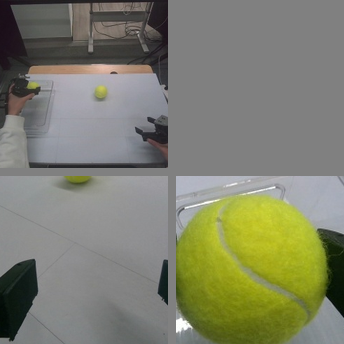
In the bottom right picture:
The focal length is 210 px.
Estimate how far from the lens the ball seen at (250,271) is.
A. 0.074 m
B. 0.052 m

A

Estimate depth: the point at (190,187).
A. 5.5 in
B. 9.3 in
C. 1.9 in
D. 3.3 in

B

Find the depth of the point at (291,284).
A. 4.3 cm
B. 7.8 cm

B

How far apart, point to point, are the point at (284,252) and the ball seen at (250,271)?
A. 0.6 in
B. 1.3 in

A

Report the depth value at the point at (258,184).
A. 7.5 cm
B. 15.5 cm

B

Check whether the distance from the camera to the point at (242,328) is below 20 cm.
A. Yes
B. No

A

